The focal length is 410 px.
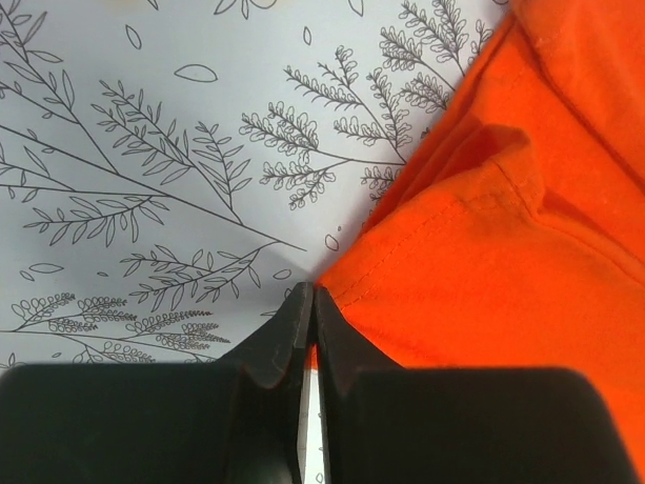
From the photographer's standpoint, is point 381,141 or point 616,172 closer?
point 381,141

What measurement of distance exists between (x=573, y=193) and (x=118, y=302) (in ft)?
0.564

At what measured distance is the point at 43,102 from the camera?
0.361 ft

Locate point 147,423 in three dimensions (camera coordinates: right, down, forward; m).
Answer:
(-0.013, 0.014, 0.030)

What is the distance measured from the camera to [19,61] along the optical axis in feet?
0.346

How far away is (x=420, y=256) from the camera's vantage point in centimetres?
15.1

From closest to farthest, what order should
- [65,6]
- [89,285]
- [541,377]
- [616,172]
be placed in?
[541,377] → [65,6] → [89,285] → [616,172]

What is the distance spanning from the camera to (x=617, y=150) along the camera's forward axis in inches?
6.07

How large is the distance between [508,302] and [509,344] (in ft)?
0.077

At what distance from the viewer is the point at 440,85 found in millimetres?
135

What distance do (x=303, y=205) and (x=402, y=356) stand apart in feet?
0.249

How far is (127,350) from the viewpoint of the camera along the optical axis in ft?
0.470

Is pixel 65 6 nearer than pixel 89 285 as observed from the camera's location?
Yes

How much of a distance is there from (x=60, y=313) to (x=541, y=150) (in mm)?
176

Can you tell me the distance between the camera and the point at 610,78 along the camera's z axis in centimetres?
14.1

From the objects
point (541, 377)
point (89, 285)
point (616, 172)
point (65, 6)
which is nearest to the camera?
point (541, 377)

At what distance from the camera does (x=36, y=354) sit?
0.135 meters

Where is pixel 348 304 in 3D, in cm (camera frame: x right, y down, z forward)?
(1.0, 2.3, 15.2)

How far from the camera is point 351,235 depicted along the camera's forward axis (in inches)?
5.80

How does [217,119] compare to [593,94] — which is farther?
[593,94]

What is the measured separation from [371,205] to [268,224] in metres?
0.036

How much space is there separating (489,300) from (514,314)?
0.62 inches

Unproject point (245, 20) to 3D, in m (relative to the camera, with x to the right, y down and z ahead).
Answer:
(-0.021, -0.062, 0.115)
